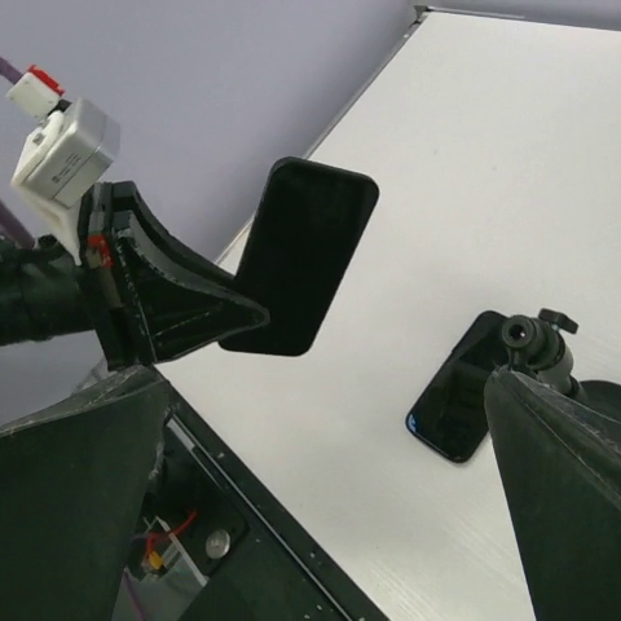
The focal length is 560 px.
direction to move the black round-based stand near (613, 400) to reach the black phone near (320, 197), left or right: left
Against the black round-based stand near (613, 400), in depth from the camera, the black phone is closer.
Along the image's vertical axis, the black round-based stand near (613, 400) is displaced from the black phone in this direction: down.
